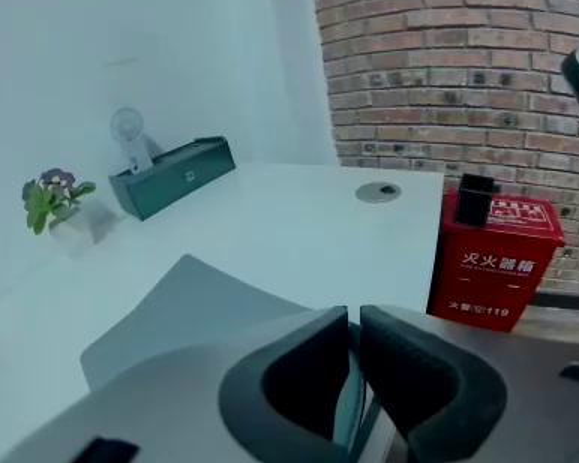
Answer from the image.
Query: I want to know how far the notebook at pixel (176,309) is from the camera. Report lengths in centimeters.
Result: About 20 cm.
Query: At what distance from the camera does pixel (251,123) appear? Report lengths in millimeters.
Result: Pixel (251,123) sits about 674 mm away.
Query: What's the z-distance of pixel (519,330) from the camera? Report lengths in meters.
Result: I'd say 0.59 m.
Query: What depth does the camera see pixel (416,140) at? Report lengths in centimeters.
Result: Somewhere near 60 cm.
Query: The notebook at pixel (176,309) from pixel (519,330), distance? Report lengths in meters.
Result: It's about 1.12 m.
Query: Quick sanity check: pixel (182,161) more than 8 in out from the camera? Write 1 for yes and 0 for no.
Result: 1
